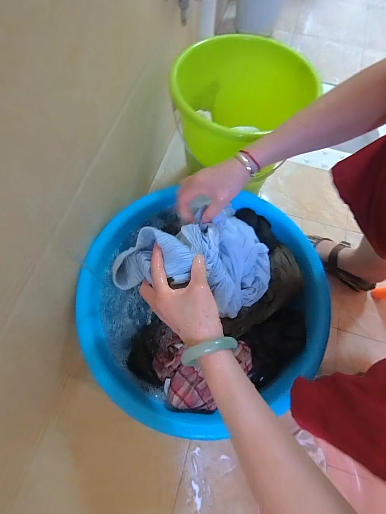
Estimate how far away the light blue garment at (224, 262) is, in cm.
41.6
